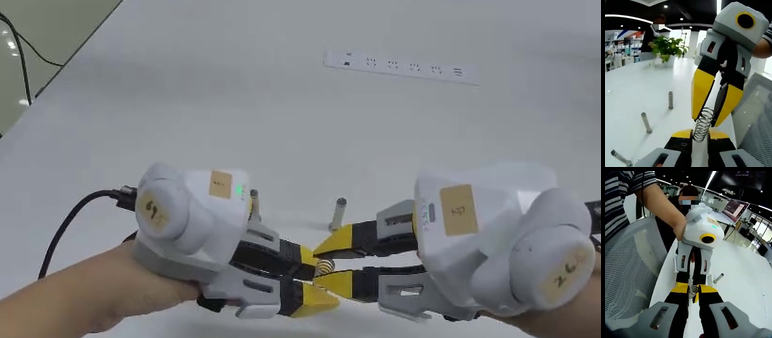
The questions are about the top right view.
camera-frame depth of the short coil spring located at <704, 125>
8 centimeters, roughly.

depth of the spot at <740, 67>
9 centimeters, roughly.

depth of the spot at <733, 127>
19 centimeters, roughly.

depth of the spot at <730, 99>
7 centimeters, roughly.

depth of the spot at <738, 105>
28 centimeters, roughly.

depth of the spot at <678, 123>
20 centimeters, roughly.

